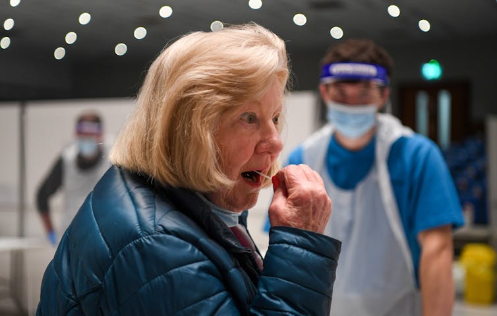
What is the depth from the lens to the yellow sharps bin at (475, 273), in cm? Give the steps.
Edge pixels: (477, 242), (477, 304)
Actual size parallel to the image plane: about 33.0 cm
Size in pixels = 304 - 242 = 62 px
Focal length: about 610 px
Distance from the camera = focal length * actual size / size in pixels = 610 * 33.0 / 62 = 324.7 cm
